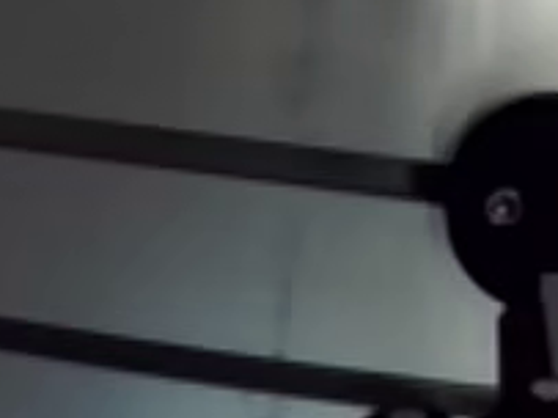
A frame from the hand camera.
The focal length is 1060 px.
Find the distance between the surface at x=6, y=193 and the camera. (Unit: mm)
I'd say 231 millimetres.
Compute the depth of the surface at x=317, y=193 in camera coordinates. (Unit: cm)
Depth: 21.9 centimetres.
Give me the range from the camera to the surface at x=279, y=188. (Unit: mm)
It's roughly 220 millimetres from the lens.
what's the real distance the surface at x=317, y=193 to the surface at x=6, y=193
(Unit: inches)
That's roughly 2.8 inches.
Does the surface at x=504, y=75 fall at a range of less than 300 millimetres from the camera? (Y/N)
Y
